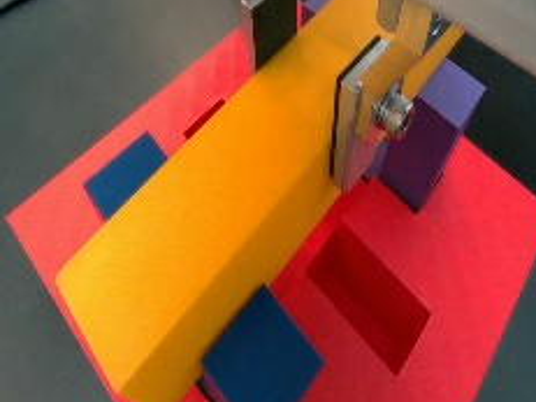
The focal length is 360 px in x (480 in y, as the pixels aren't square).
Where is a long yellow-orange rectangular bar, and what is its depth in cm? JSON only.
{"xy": [165, 275], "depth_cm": 10.4}
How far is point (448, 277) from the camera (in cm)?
20.0
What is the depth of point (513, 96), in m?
0.278
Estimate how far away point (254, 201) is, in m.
0.114
